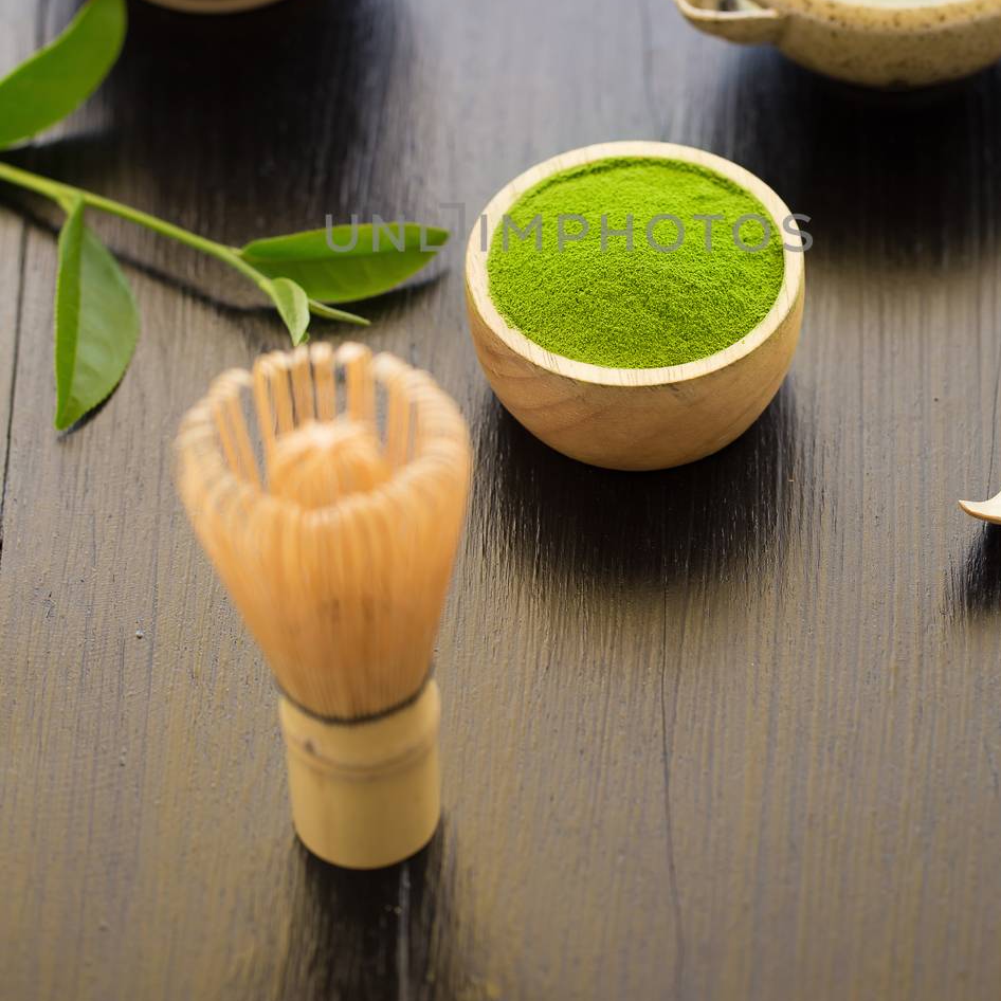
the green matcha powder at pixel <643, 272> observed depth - 674 mm.
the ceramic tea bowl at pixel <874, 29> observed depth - 730 mm.
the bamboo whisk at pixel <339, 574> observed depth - 571 mm.
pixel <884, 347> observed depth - 724 mm.
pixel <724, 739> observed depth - 655 mm.
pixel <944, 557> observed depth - 682 mm.
